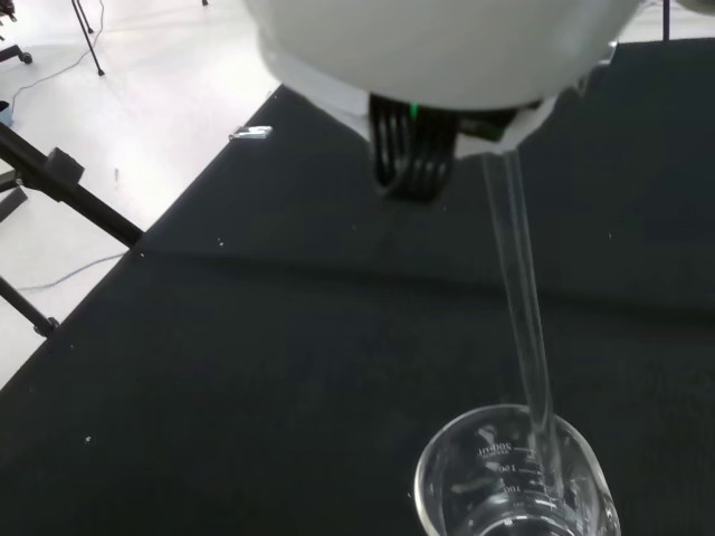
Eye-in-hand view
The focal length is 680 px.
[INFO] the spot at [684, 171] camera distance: 49.7 cm
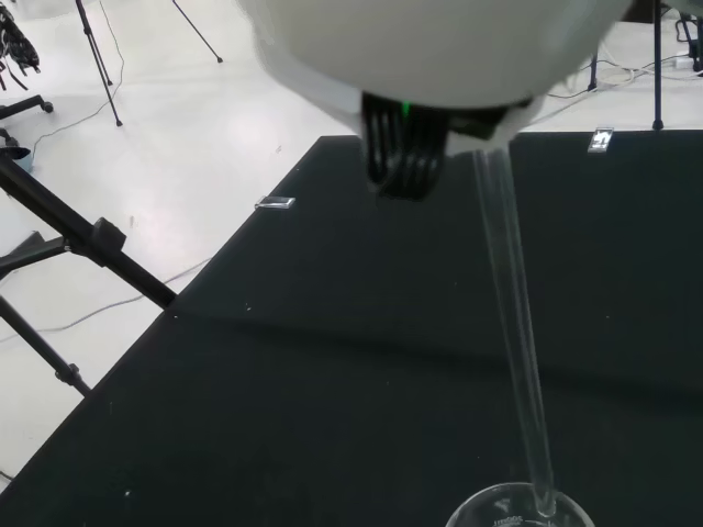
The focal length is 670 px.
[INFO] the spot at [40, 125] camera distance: 333.8 cm
